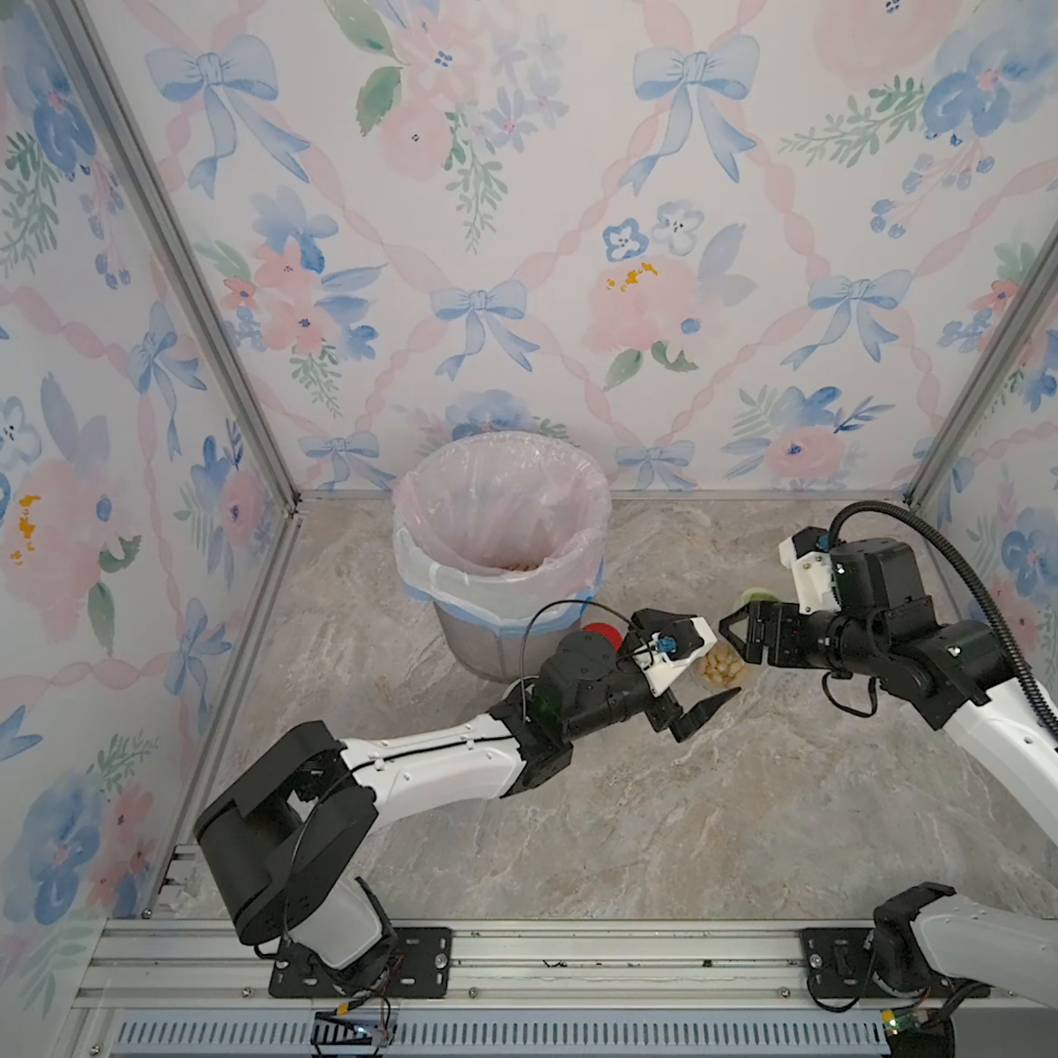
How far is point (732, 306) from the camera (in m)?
0.983
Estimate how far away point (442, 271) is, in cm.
94.7
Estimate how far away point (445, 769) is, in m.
0.533
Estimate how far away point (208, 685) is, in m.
1.013
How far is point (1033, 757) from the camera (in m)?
0.464
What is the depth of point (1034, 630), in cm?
96.5
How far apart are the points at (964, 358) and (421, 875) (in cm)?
110.7
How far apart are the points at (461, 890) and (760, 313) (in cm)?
90.3
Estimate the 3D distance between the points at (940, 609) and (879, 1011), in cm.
60.7
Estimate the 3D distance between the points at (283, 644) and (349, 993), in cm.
52.8
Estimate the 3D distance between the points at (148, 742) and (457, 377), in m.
0.687
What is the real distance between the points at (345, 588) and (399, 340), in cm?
41.1
